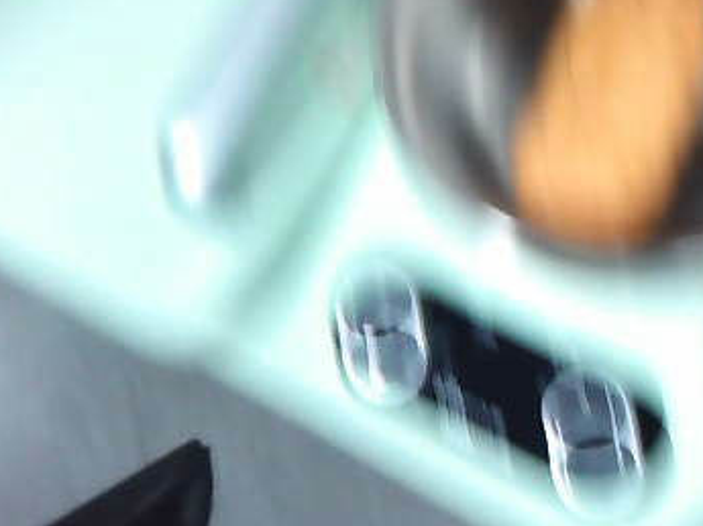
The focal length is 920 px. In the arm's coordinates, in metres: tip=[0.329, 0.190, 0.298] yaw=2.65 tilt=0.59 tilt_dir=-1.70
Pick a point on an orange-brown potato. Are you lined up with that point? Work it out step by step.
Orange-brown potato: pixel (614, 90)
Where the gripper would land: (616, 436)
Error right in the picture ≈ 0.007 m
Error up in the picture ≈ 0.095 m
Picture right, in the arm's axes = (cos(yaw), sin(yaw)) = (cos(2.65), sin(2.65)) = (-0.882, 0.472)
Picture up, in the arm's axes = (-sin(yaw), cos(yaw)) = (-0.472, -0.882)
Move = error right * picture right + error up * picture up = 0.007 * (-0.882, 0.472) + 0.095 * (-0.472, -0.882) = (-0.051, -0.080) m
New position = tip + move = (0.329, 0.190) + (-0.051, -0.080) = (0.278, 0.110) m
Length of the move = sqrt((-0.051)^2 + (-0.080)^2) = 0.095 m
Lined up (within 0.02 m)? 0.095 >= 0.02, so no
